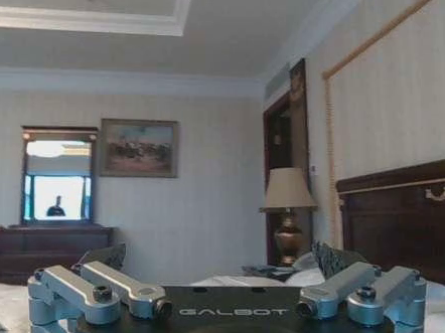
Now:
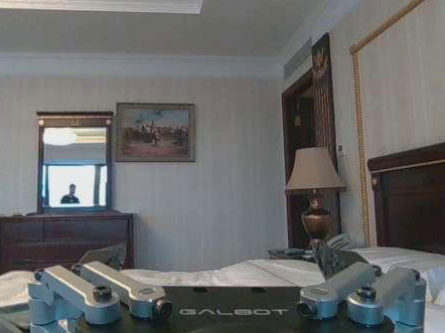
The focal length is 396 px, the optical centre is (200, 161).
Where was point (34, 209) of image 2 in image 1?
[17, 222]
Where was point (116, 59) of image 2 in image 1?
[102, 76]
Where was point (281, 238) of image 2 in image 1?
[256, 255]
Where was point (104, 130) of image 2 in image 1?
[88, 145]
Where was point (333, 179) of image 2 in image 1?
[306, 199]
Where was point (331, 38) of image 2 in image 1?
[307, 63]
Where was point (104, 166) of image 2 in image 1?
[89, 179]
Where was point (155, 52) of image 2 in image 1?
[140, 71]
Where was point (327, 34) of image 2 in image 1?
[303, 59]
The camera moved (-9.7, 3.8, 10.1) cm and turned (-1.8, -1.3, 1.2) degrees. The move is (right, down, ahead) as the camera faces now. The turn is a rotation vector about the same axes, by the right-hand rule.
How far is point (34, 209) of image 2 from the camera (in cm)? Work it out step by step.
In image 1: (17, 222)
Lens distortion: small
Without the rotation = (17, 222) rotated by (1.8, 1.3, -1.2) degrees = (30, 212)
Parallax in x = 30 − 34 = -4 px, too small to triangulate
Depth ≈ 376.9 cm
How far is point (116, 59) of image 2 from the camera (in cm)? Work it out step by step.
In image 1: (102, 76)
Lens distortion: small
Without the rotation = (102, 76) rotated by (1.8, 1.3, -1.2) degrees = (109, 65)
Parallax in x = 109 − 116 = -7 px, too small to triangulate
Depth ≈ 402.8 cm
